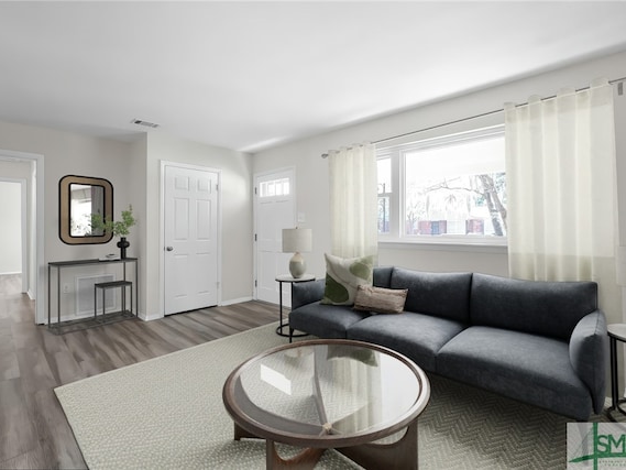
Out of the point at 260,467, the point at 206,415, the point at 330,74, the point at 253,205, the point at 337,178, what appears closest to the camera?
the point at 260,467

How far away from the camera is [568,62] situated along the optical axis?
2.32m

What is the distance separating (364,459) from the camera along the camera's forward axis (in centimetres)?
155

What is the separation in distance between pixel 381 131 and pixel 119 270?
400 centimetres

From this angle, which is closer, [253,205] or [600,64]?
[600,64]

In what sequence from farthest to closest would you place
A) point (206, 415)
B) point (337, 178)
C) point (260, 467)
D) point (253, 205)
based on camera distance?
point (253, 205), point (337, 178), point (206, 415), point (260, 467)

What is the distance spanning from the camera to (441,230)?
3195mm

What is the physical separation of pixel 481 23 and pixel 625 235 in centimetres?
174

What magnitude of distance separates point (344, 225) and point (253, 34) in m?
2.15

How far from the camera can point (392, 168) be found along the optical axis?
3564 mm

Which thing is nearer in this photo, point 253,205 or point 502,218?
point 502,218

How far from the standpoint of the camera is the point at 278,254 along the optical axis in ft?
15.8

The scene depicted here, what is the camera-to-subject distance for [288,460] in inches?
55.5

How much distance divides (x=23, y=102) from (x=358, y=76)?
3289 mm

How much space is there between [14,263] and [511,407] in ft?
35.8

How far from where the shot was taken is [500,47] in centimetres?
217

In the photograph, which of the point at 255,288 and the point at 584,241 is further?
the point at 255,288

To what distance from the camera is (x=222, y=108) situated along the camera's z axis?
11.2 ft

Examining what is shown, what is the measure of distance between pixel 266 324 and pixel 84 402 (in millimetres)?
2008

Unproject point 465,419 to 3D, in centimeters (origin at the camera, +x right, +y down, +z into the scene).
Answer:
(95, 114, 194)

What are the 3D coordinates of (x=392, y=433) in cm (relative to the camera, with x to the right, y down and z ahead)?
(31, 76, 122)

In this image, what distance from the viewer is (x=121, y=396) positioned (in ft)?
7.58

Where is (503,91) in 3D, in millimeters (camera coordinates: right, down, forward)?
(1650, -1239, 2699)
